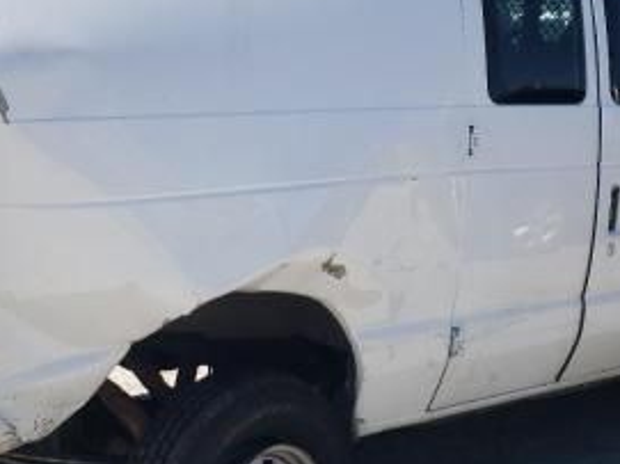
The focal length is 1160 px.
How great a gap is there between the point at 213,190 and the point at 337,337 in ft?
2.56

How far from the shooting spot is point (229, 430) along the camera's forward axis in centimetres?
334

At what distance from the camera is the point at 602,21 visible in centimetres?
425

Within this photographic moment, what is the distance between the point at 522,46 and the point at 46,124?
1.82m

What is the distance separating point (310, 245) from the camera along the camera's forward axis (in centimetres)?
336

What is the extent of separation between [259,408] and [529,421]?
2495mm

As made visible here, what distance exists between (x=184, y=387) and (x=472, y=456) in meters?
2.00

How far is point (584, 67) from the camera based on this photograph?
4.17m

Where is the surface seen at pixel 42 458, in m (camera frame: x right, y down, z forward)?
(-0.78, 0.66, 3.31)

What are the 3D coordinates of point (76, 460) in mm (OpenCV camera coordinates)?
(-689, 675, 3377)

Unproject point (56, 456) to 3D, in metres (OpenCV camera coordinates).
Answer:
(-0.76, 0.67, 3.40)

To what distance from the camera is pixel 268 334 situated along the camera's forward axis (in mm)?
3751

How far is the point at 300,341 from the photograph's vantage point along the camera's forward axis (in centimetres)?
386

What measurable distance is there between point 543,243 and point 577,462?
4.66 feet

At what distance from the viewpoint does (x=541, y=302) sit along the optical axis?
413 centimetres

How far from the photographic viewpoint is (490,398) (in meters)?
4.19

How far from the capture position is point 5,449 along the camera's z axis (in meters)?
2.92
